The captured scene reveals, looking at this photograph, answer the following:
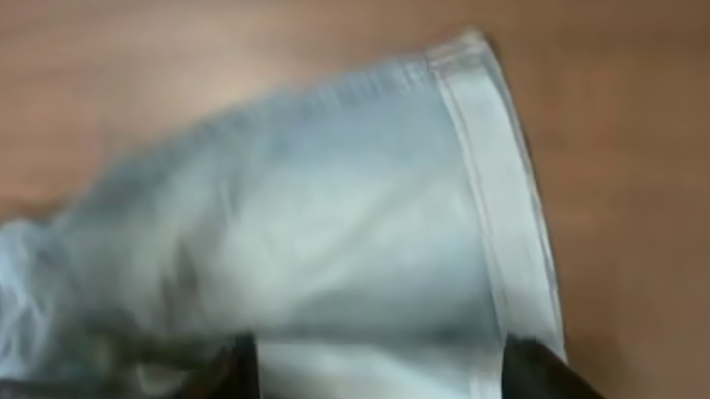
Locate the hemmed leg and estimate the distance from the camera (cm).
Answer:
(296, 229), 38.8 cm

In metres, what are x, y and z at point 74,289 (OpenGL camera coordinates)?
(-0.226, -0.072, -0.470)

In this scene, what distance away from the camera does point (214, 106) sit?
1.341 feet

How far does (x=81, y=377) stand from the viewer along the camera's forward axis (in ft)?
1.504

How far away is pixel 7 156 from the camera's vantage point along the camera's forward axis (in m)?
0.494

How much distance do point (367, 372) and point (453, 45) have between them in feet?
0.720

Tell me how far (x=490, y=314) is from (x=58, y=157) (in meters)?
0.367

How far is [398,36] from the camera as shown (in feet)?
1.148

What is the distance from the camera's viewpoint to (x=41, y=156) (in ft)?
1.570

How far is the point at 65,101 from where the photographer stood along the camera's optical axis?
46.5 cm

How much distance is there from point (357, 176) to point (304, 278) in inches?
3.17

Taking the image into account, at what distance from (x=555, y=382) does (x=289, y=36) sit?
1.130ft

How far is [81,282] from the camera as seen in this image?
0.468m

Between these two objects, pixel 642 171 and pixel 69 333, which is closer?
pixel 642 171

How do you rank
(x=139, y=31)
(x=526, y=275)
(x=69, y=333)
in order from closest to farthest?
(x=526, y=275)
(x=139, y=31)
(x=69, y=333)

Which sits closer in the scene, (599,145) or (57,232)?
(599,145)

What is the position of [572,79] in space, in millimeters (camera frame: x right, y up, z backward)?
(127, 70, -311)

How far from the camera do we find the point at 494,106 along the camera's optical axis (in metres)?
0.329
